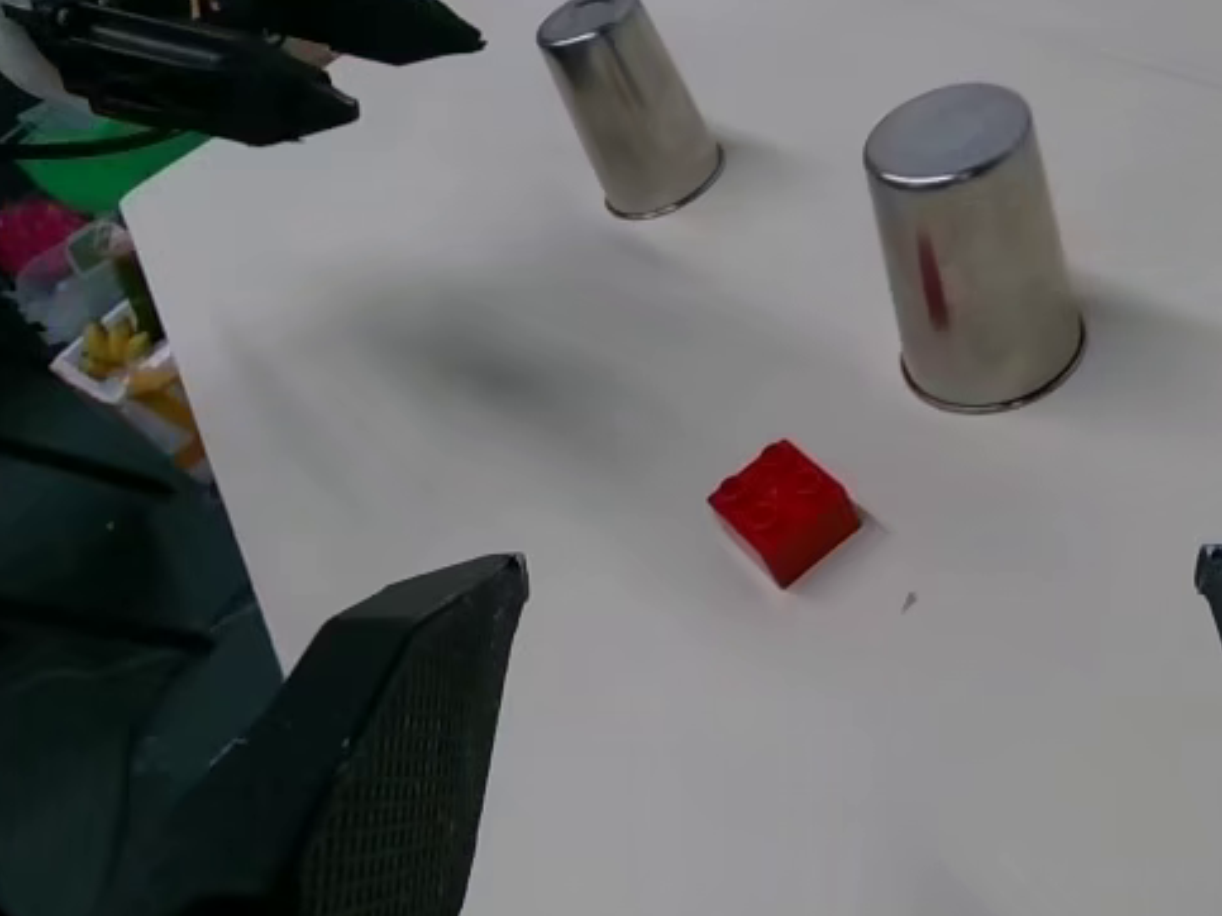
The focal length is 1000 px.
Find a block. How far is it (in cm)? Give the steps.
Position in the image: (783, 509)
Opposite edges: (748, 463), (823, 555)
Apparent span = sqrt((823 - 748)^2 + (555 - 463)^2) = 119 px
True span: about 3.4 cm
Depth = focal length * true span / apparent span = 1000 * 3.4 / 119 = 28.6 cm
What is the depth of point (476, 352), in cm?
40.0
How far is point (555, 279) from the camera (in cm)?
41.5
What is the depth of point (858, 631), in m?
0.260
